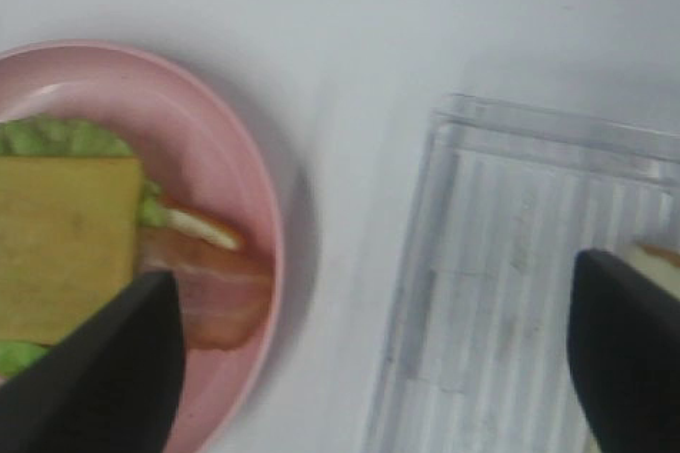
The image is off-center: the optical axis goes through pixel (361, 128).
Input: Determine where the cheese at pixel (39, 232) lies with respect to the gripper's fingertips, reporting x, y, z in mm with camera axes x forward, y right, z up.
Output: (191, -140, -15)
